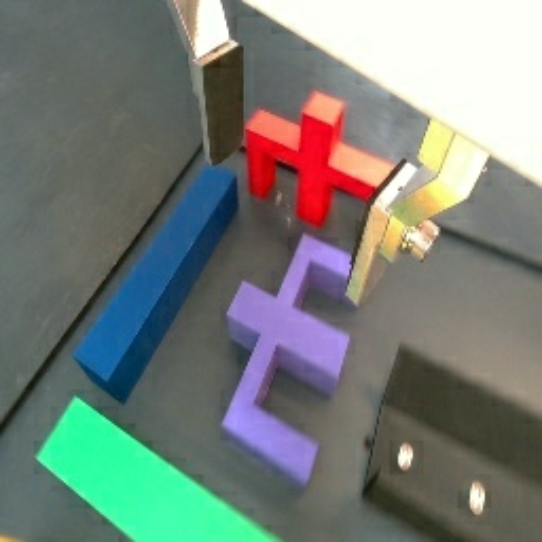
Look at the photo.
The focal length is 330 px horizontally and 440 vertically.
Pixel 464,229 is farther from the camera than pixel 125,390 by 7.6 centimeters.
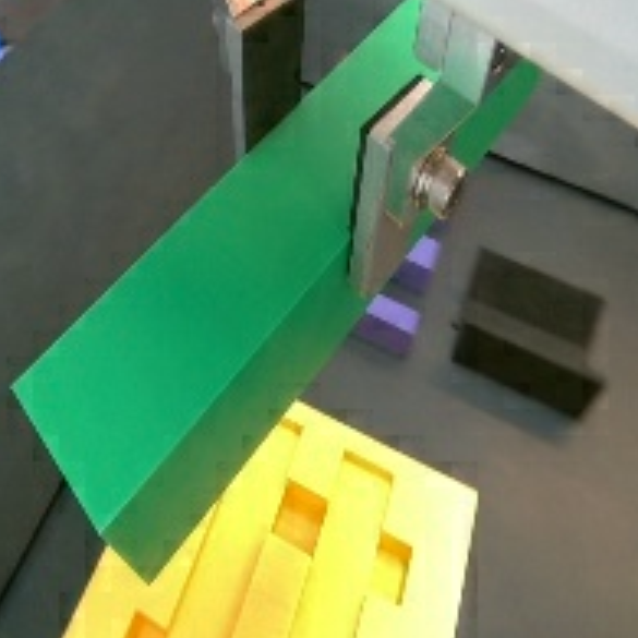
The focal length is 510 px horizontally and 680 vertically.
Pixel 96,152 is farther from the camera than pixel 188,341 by 32.0 centimeters.
